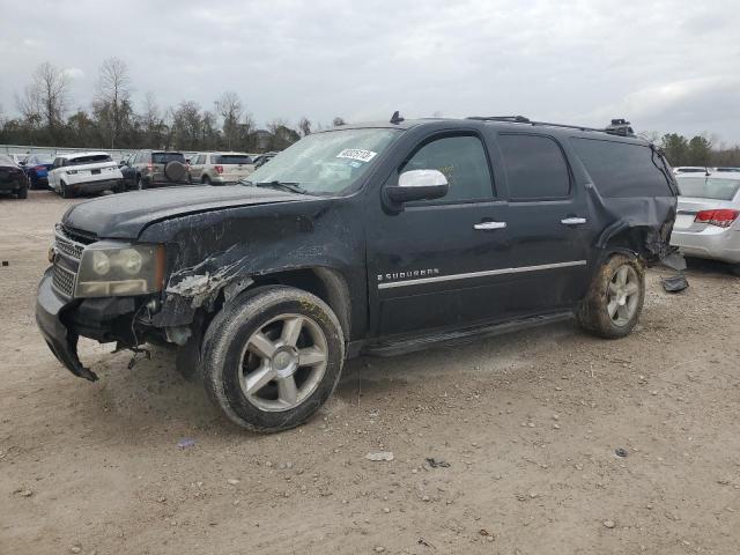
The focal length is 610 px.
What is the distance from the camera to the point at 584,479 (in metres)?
3.05

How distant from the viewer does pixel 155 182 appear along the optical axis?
73.6ft

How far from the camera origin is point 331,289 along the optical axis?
146 inches

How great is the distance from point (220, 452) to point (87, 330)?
94cm

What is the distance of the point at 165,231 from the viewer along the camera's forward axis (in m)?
3.07

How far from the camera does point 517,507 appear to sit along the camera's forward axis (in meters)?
2.81

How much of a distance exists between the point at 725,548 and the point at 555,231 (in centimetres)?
254

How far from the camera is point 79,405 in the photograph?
3.81m

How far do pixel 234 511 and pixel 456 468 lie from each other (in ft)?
3.69

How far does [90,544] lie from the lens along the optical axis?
8.20 feet

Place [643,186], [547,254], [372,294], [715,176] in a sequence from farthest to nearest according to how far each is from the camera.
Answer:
[715,176], [643,186], [547,254], [372,294]

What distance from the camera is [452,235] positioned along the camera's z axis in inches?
157

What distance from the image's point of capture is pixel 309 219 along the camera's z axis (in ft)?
11.4

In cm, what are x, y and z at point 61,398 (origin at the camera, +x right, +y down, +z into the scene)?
(-197, 77, 391)

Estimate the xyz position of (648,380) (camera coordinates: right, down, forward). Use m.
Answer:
(2.02, 0.75, 4.45)

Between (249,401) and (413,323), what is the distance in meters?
1.20

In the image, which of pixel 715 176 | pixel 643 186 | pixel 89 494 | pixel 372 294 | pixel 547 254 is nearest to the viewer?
pixel 89 494

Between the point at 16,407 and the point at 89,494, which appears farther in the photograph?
the point at 16,407

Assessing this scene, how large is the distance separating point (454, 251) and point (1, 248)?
29.7 ft

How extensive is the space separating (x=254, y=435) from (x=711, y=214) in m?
7.55

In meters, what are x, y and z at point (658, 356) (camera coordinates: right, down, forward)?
(2.36, 0.65, 5.00)

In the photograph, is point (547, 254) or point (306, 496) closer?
point (306, 496)
